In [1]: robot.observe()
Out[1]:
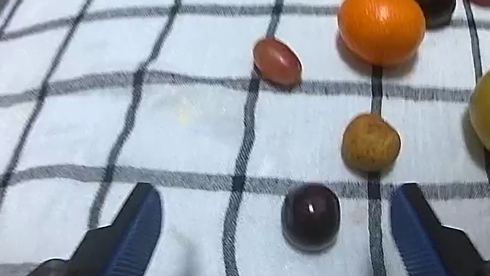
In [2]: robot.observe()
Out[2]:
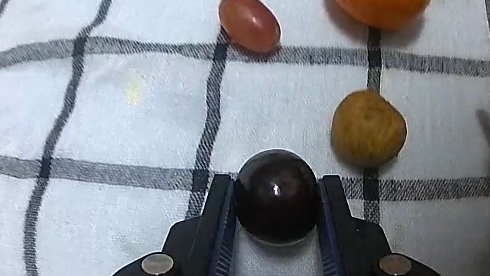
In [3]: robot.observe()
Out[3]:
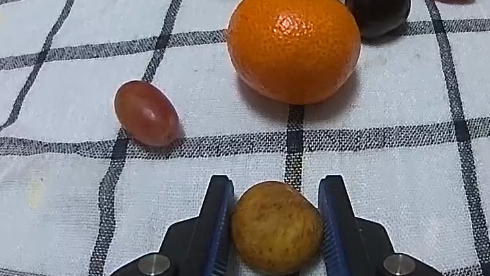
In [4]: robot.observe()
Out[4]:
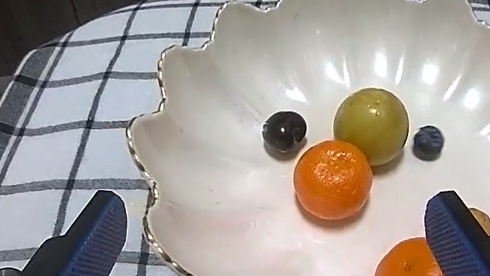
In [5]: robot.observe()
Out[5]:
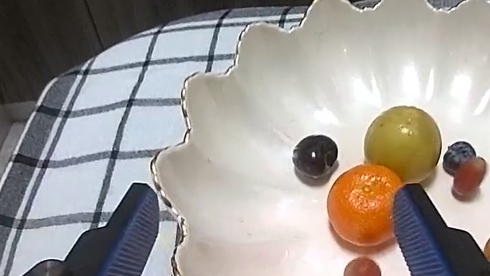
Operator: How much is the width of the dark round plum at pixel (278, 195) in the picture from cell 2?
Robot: That'd be about 22 millimetres.
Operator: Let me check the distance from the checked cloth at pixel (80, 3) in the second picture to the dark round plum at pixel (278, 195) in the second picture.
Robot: Estimated: 130 millimetres.
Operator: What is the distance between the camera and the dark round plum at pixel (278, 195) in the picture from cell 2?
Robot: The dark round plum at pixel (278, 195) in the picture from cell 2 sits about 106 millimetres away.
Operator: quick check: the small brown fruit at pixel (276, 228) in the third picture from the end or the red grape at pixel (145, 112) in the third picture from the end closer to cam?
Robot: The small brown fruit is the nearer one.
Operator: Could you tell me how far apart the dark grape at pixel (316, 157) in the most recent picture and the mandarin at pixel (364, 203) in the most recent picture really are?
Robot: Estimated: 50 millimetres.
